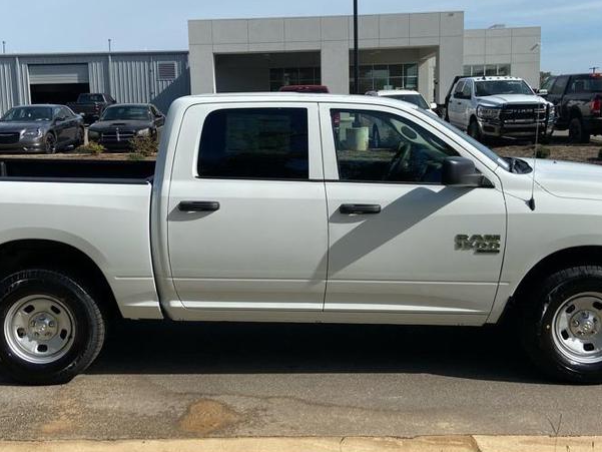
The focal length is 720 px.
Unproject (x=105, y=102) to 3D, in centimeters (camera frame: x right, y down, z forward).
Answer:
(-1136, -716, 4118)

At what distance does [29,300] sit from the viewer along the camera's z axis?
15.7ft

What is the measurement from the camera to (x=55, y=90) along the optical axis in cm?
5038

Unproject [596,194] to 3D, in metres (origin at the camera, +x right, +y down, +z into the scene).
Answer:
(1.88, -0.20, 4.61)

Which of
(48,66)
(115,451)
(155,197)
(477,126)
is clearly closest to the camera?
(115,451)

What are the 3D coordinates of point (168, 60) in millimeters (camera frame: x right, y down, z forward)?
(-8688, -10855, 46529)

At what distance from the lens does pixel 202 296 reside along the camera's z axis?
4.77m

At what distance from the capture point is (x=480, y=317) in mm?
4790

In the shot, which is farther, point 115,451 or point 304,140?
point 304,140

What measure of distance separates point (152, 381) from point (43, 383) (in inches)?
28.9

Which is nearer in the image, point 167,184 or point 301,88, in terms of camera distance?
point 167,184

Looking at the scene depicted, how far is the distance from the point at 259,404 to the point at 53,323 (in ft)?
5.02

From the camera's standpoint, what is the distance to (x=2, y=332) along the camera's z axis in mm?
4776

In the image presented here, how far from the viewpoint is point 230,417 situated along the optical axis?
14.5 ft

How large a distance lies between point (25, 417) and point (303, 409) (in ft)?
5.60

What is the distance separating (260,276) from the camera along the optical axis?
4685 mm

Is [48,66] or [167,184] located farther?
[48,66]

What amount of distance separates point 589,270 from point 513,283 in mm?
481

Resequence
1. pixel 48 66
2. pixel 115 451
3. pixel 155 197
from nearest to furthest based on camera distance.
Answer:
pixel 115 451 → pixel 155 197 → pixel 48 66

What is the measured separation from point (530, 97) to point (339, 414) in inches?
676

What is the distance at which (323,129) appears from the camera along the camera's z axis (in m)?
4.69

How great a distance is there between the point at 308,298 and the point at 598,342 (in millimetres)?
1949

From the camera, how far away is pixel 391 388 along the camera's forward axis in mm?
4860
